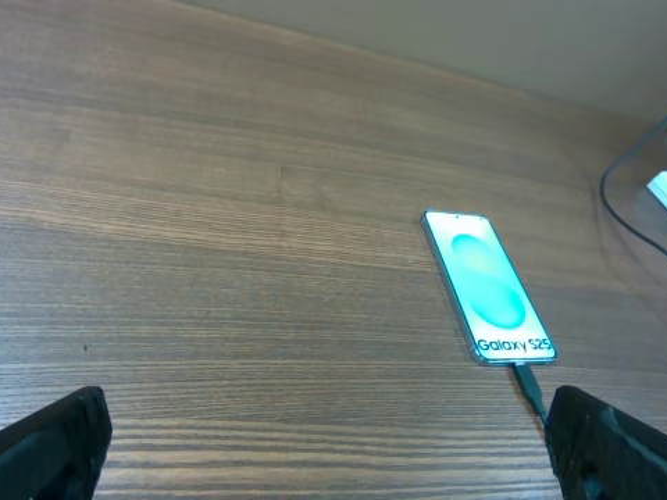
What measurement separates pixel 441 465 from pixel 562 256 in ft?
0.86

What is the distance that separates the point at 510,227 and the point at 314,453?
0.972 feet

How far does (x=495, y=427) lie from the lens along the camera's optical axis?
0.28 meters

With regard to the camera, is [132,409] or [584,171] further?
[584,171]

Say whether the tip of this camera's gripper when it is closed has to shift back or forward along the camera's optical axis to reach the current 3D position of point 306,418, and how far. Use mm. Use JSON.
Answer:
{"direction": "forward", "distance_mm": 156}

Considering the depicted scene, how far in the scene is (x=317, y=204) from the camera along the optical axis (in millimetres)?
370

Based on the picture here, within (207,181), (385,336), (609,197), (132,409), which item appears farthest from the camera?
(609,197)

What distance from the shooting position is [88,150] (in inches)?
13.04

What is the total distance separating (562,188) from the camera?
519mm

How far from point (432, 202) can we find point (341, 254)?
129 millimetres

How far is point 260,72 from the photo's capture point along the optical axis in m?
0.48

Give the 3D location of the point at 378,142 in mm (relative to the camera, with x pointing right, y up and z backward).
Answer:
(46, 110, -461)

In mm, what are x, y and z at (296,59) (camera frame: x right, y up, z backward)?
(-43, 223, -523)

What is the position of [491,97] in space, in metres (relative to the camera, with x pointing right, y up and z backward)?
(0.220, 0.212, -0.626)

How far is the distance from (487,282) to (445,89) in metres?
0.34

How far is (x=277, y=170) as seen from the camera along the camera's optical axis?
15.09 inches

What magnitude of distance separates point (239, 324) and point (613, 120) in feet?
2.38

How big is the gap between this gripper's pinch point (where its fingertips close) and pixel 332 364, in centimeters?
18.7

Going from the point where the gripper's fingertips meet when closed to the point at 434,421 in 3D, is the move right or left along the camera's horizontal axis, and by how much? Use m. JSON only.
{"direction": "right", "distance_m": 0.063}

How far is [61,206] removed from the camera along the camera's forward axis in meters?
0.29

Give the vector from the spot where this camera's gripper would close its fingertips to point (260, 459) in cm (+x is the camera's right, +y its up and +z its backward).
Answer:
(-3.6, -7.3, -13.4)

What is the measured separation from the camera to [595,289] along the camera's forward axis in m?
0.41

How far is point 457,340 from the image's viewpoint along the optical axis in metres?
0.32

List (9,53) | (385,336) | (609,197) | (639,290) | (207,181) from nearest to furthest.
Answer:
(385,336) → (207,181) → (9,53) → (639,290) → (609,197)

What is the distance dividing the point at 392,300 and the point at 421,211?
11.3cm

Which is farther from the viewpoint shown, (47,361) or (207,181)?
(207,181)

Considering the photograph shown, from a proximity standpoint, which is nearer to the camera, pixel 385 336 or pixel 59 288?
pixel 59 288
